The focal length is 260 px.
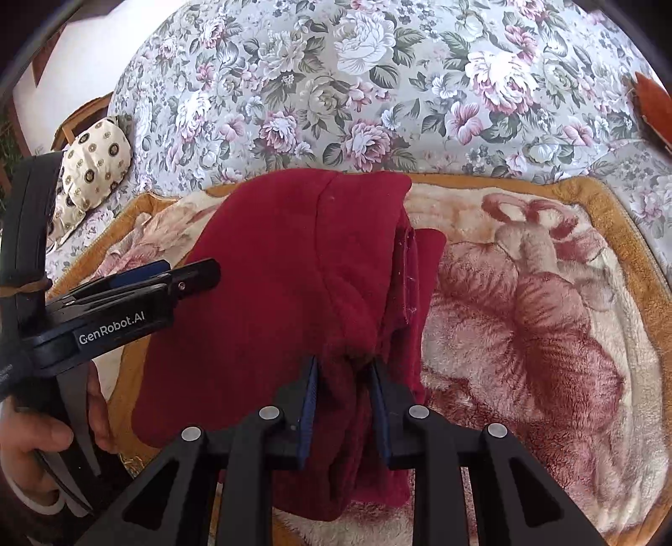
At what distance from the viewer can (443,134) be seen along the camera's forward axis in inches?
11.81

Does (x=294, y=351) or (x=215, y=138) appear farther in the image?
(x=215, y=138)

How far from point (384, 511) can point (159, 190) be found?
2.480 feet

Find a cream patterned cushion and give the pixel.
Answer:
(93, 160)

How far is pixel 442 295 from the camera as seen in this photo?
18.5cm

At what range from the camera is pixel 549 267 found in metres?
0.176

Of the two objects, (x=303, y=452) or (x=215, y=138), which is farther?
(x=215, y=138)

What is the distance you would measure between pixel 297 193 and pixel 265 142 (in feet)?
0.940

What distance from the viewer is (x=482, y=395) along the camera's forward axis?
13.1 cm

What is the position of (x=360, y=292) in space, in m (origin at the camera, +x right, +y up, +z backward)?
(0.010, 0.002, -0.121)

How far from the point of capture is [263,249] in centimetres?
16.0

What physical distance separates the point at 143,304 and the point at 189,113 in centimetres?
57.2

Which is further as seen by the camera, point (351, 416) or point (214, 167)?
point (214, 167)

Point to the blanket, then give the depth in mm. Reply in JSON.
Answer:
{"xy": [525, 315], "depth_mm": 155}

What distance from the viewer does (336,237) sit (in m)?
0.149

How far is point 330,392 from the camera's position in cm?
9.9

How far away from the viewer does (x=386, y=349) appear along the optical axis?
113 millimetres

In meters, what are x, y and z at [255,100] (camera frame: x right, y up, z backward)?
(-0.151, 0.360, -0.353)

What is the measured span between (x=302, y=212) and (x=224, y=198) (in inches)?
13.23
